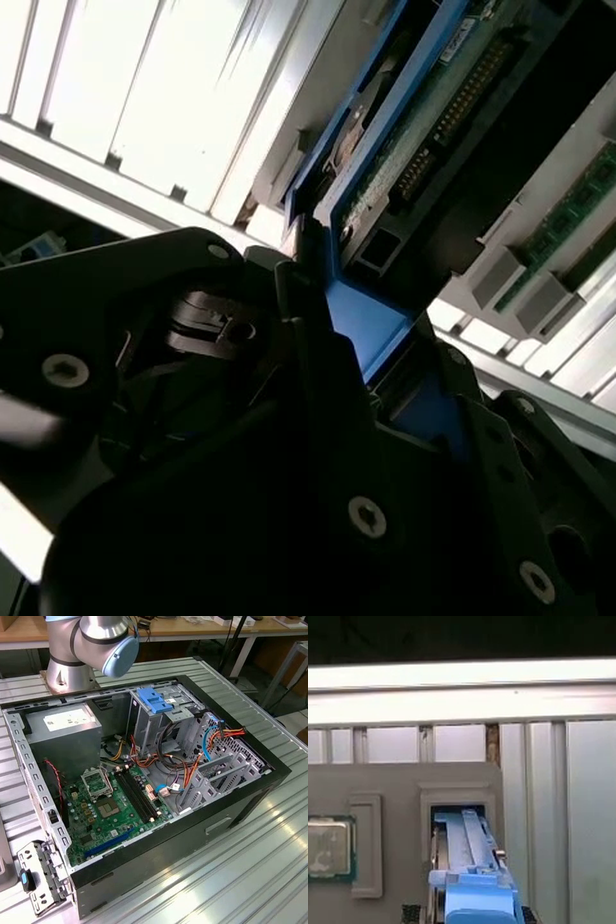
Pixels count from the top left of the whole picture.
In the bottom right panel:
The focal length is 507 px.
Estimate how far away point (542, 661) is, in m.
0.30
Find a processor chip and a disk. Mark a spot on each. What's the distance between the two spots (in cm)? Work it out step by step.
Processor chip: pixel (322, 846), depth ≈ 28.6 cm
Disk: pixel (464, 860), depth ≈ 18.1 cm
Gap across the image ≈ 7.8 cm
Depth gap = 28.6 - 18.1 = 10.5 cm
Distance = √(gap across the image² + depth gap²) = √(7.8² + 10.5²) = 13.1 cm
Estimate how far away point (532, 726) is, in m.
0.31
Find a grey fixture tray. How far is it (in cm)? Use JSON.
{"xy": [390, 791], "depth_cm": 29.6}
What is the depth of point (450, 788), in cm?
28.5
